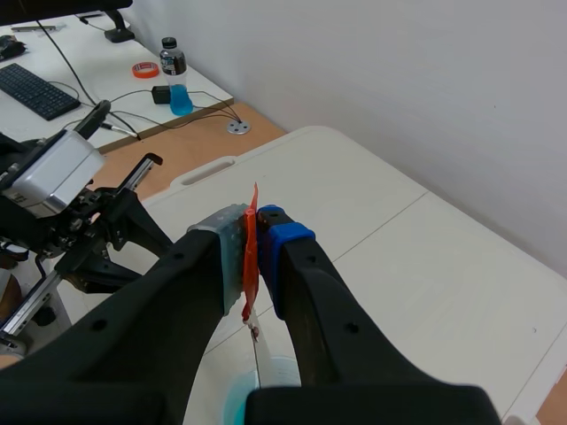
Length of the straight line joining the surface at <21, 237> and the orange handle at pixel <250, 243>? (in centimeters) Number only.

20.4

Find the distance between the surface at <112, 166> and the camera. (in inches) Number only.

36.6

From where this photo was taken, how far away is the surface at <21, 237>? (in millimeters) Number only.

234

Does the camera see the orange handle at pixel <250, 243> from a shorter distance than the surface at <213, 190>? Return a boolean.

True

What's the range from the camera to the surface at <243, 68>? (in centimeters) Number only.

107.5

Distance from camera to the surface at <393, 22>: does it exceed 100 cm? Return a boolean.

False

